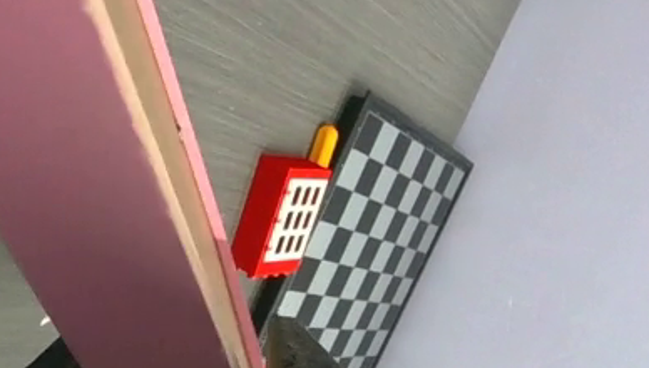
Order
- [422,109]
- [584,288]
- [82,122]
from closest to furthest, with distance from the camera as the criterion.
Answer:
[82,122], [422,109], [584,288]

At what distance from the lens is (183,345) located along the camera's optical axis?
0.344 feet

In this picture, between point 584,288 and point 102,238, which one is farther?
point 584,288

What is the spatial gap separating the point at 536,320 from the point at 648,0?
14.62 inches

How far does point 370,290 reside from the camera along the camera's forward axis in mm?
825

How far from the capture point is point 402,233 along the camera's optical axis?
0.833m

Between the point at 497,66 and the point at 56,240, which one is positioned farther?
the point at 497,66

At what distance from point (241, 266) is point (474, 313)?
15.63 inches

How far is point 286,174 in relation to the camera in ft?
1.906

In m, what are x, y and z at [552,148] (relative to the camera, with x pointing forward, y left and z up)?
(0.892, -0.256, 0.039)

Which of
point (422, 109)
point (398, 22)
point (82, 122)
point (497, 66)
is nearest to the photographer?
point (82, 122)

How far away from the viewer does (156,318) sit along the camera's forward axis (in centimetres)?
10.1

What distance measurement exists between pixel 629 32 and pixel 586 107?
91 mm

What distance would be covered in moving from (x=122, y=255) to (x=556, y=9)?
0.899m

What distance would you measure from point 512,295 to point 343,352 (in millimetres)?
211

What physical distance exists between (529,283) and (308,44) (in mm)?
442

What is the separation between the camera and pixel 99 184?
0.086m

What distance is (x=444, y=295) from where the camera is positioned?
3.021ft

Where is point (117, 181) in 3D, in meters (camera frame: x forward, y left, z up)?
(0.086, 0.025, 0.000)

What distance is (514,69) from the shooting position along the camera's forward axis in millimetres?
924

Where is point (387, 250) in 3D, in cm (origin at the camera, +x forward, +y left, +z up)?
(81.5, -6.5, -7.4)

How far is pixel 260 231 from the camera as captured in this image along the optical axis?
0.592 metres
